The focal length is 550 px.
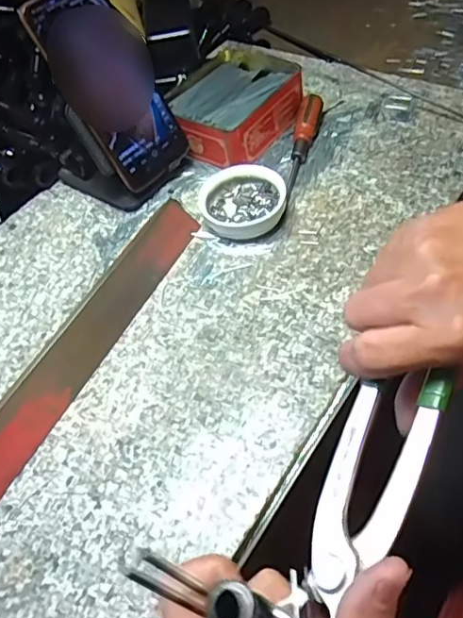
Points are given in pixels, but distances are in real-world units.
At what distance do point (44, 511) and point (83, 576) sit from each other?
48 millimetres

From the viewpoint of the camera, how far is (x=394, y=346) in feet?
0.780

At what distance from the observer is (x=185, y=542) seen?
323 mm

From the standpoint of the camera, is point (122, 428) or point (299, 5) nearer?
point (122, 428)

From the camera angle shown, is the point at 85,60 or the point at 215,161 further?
the point at 215,161

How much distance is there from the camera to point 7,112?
0.538m

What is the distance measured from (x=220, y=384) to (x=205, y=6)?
0.572 metres

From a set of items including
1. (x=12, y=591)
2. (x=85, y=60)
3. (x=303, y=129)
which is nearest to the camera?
(x=12, y=591)

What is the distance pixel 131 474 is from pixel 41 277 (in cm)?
20.3

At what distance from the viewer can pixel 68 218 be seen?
51.5cm

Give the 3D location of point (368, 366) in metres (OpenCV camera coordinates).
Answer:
(0.061, 0.025, 0.245)

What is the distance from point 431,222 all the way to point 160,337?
22.4 cm

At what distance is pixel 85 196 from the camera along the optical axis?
0.526m

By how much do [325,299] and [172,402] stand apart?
134mm

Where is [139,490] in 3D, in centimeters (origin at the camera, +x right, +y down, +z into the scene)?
(-5.6, 11.0, 34.5)

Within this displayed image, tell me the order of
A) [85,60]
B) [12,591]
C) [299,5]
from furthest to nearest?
1. [299,5]
2. [85,60]
3. [12,591]

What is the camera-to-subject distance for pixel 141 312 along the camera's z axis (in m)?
0.427

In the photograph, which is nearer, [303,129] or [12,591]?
[12,591]

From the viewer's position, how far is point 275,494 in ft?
1.088

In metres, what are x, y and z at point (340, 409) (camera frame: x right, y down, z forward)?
(0.070, 0.064, 0.354)

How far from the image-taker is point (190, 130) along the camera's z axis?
1.645 ft

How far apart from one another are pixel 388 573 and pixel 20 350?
1.062 ft

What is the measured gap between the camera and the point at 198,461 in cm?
34.9
